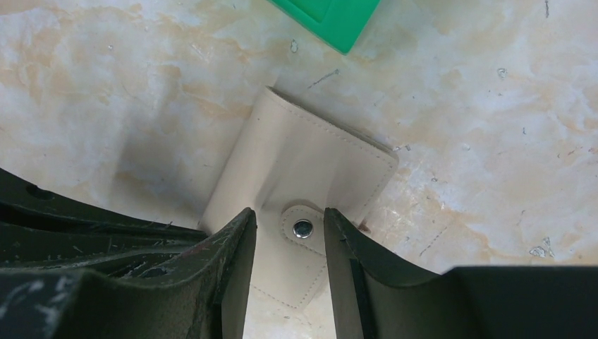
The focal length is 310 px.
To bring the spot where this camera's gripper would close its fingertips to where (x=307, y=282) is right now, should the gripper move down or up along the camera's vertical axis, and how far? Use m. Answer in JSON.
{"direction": "down", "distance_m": 0.040}

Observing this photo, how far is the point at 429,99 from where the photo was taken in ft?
0.49

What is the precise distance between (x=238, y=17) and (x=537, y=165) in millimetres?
167

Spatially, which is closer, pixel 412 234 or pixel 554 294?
pixel 554 294

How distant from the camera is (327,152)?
0.14m

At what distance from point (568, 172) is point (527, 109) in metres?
0.04

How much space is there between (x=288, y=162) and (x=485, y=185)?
10.2 centimetres

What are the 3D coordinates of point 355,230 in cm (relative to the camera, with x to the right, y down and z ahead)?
(2.0, 2.1, 11.0)

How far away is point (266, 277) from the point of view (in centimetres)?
16.9

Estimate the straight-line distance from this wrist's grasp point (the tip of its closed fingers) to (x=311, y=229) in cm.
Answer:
1.5

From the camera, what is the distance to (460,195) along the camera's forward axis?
0.522 feet

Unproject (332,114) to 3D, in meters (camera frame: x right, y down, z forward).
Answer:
(0.017, -0.029, 0.159)

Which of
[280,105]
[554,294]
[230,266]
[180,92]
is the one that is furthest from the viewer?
[180,92]

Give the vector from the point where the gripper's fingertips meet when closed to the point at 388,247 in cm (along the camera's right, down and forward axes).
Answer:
(5.4, 2.2, 2.2)

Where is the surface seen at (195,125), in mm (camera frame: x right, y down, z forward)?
(-58, -26, 170)

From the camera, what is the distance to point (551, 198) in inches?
6.03

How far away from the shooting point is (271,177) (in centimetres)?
15.0

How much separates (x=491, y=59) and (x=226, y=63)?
0.13 m

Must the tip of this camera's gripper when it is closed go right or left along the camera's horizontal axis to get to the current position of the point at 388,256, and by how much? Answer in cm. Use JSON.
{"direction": "right", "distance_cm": 2.9}

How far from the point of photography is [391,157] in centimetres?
14.1

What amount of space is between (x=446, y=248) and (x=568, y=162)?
7.2 cm

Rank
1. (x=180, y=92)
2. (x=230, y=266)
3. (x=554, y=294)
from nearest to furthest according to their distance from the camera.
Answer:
(x=554, y=294) < (x=230, y=266) < (x=180, y=92)

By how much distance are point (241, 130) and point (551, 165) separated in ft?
0.52

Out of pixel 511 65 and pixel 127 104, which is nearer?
pixel 511 65

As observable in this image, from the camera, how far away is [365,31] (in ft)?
0.48

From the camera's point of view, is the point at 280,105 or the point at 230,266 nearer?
the point at 230,266

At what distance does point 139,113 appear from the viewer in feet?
0.57
